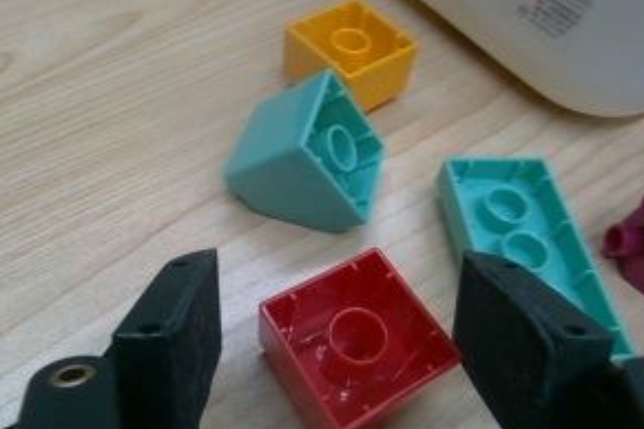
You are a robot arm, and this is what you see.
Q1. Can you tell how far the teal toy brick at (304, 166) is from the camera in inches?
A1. The camera is 4.8 inches from the teal toy brick at (304, 166).

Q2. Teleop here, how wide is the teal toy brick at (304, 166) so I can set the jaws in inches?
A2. Around 1.6 inches, I'd say.

